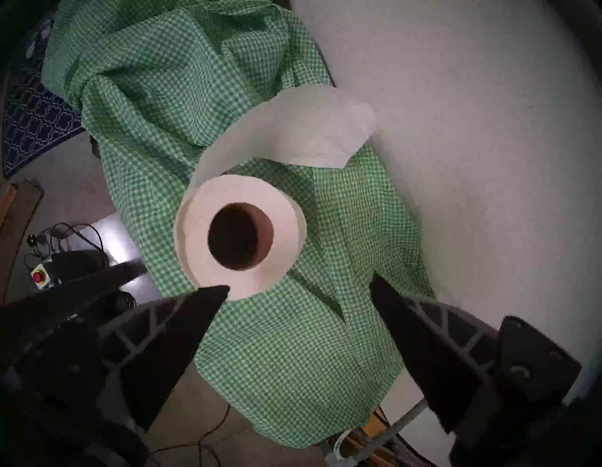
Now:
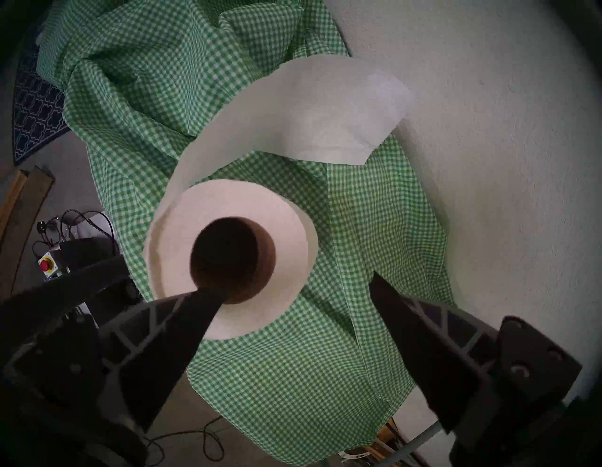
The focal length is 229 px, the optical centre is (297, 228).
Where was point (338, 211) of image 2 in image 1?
[324, 206]
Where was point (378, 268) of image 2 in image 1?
[361, 257]
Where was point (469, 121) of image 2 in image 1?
[431, 128]
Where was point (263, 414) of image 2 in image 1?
[264, 395]
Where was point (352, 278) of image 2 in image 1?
[338, 264]
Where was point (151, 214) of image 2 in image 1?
[167, 210]
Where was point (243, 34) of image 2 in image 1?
[241, 60]
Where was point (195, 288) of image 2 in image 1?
[217, 258]
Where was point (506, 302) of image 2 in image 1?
[477, 283]
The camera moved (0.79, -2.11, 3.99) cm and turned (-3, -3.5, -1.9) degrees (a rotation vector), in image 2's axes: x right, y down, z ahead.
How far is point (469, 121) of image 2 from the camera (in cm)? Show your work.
Same point in image 1: (431, 128)
Lens distortion: too large to triangulate
Estimated depth ≈ 21.0 cm
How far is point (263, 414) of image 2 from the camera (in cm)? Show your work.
Same point in image 1: (264, 395)
Lens distortion: too large to triangulate
Estimated depth ≈ 24.0 cm
